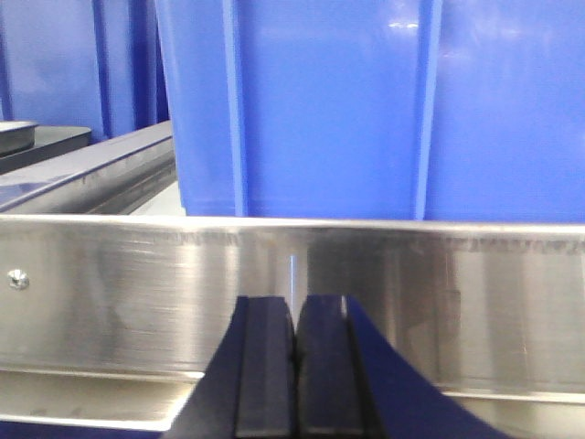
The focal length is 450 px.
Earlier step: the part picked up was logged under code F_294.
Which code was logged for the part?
The part was logged under code F_294.
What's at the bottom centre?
It's the dark jaws of the gripper.
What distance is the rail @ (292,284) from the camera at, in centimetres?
I'd estimate 19.8 centimetres.
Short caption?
Dark gripper facing a metal ledge and blue panels
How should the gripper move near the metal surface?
Move slowly and avoid scraping or bumping the shiny metal.
